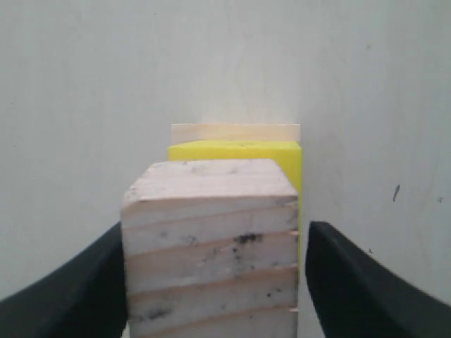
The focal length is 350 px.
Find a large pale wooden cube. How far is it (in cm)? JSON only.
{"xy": [210, 239], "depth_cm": 9.8}
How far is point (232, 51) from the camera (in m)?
0.286
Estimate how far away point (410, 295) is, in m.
0.075
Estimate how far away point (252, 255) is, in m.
0.099
